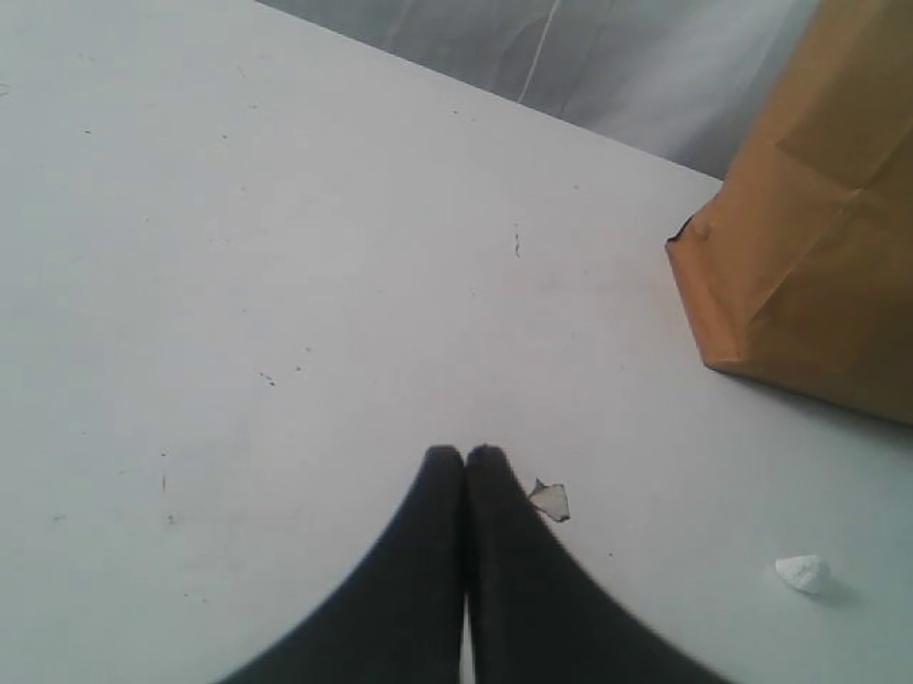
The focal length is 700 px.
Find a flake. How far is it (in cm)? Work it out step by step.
Position in the image: (551, 499)
Edge pixels: (532, 488), (569, 508)
Size in pixels = sqrt((569 - 532)^2 + (508 - 488)^2) = 42 px
Physical size ≈ 1.8 cm
Distance from the camera = focal length * physical size / size in pixels = 700 * 1.8 / 42 = 30.0 cm
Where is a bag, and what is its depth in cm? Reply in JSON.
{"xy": [812, 214], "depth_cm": 38.1}
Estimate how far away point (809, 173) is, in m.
0.38
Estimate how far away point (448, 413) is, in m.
0.34
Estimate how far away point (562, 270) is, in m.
0.47
